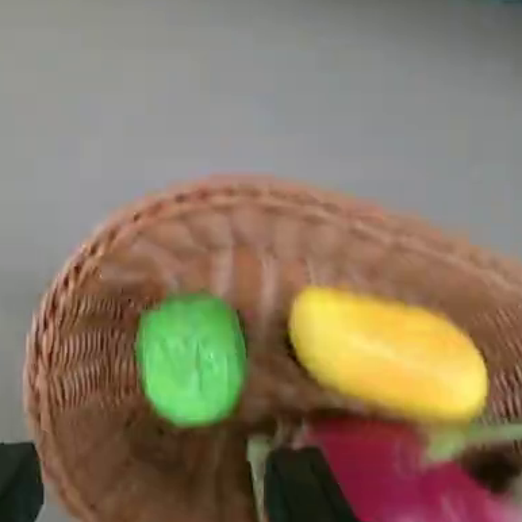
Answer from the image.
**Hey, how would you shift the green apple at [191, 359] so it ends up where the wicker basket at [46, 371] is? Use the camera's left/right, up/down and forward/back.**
0.083 m left / 0.009 m down / 0.015 m forward

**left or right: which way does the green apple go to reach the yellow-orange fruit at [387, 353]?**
right

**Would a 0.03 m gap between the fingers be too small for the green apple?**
yes

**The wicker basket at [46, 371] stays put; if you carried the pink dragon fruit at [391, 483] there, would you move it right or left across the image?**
left

